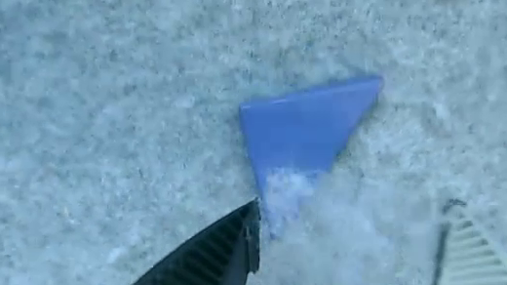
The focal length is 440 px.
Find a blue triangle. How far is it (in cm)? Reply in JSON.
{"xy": [297, 132], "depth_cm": 14.6}
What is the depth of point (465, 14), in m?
0.14
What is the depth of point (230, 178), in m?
0.16
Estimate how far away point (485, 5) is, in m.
0.14
